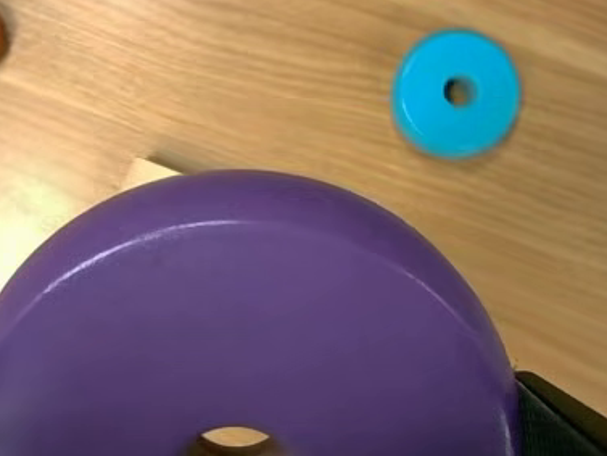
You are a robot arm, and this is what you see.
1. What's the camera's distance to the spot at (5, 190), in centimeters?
30.9
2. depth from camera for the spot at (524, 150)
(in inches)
13.0
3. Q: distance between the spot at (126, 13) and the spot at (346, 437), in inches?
11.2
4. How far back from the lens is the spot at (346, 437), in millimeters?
83
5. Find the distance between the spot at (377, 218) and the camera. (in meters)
0.082
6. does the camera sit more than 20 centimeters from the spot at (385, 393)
No.
